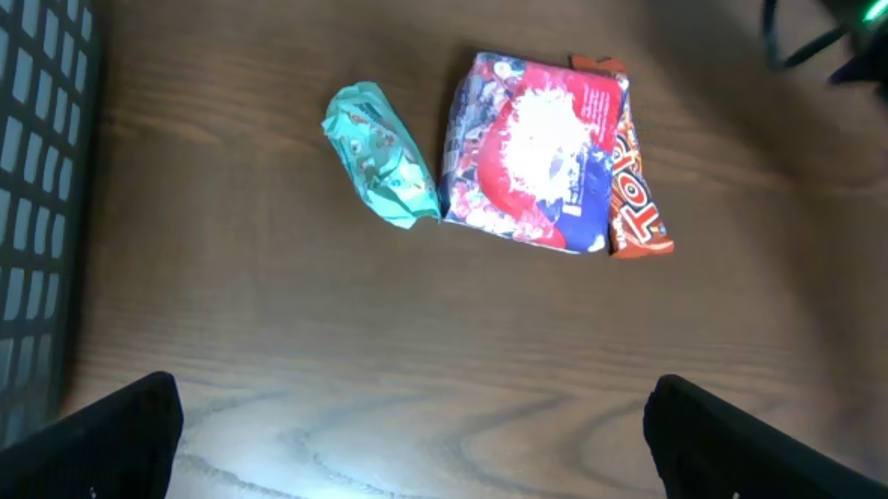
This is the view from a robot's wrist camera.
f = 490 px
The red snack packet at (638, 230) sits 35.0 cm from the gripper's fingertips.
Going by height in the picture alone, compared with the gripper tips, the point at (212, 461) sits lower.
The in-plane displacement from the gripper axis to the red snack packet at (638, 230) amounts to 18.3 cm right and 10.1 cm down.
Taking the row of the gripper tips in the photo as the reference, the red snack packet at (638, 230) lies above it.
